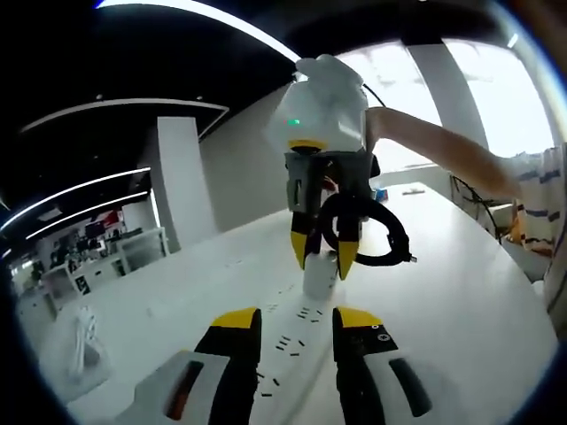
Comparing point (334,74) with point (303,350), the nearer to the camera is point (334,74).
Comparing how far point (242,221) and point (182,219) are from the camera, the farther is point (242,221).
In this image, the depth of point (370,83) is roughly 5.5 ft.
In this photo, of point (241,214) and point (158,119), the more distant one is point (241,214).
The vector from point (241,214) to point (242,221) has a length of 0.4 ft.
